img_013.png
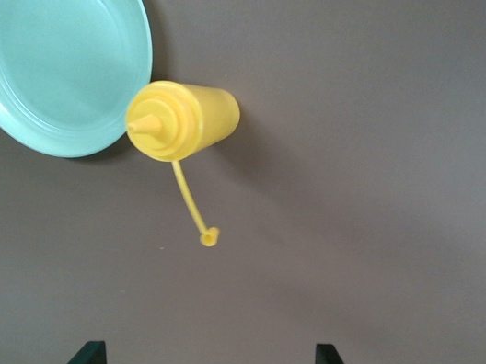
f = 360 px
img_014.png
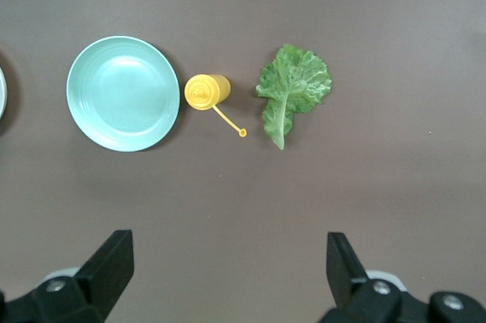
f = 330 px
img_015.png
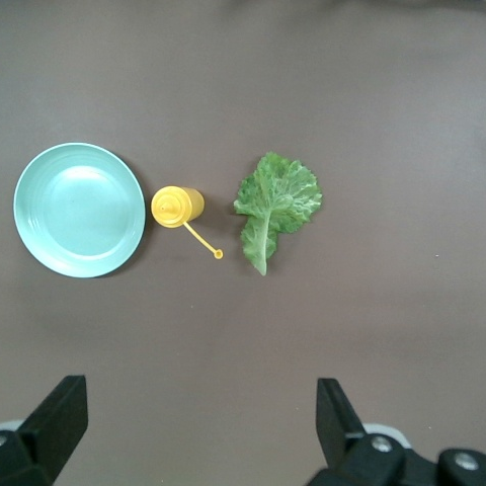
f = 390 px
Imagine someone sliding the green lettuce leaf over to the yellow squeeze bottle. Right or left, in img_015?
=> left
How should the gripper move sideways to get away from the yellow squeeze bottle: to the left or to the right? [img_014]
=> right
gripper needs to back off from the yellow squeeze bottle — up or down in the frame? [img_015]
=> down
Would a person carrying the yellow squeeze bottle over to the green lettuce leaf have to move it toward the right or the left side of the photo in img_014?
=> right
